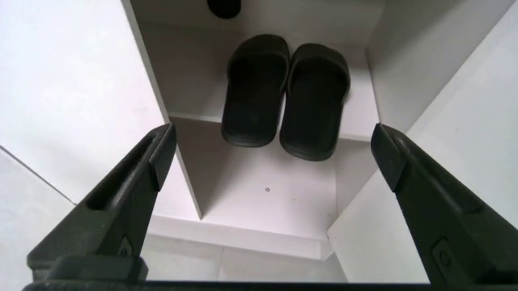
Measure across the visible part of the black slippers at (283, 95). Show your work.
Physical span ~ 14.8 cm
Edges: (228, 84), (342, 108)
Apparent span = sqrt((342 - 228)**2 + (108 - 84)**2) = 116 px
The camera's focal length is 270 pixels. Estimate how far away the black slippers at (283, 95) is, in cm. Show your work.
Depth = focal length * physical span / apparent span = 270 * 14.8 / 116 = 34.4 cm
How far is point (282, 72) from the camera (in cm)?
34.7
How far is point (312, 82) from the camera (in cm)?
34.3
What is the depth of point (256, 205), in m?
0.469
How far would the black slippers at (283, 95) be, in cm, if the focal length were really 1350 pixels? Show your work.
Depth = focal length * physical span / apparent span = 1350 * 14.8 / 116 = 172.2 cm
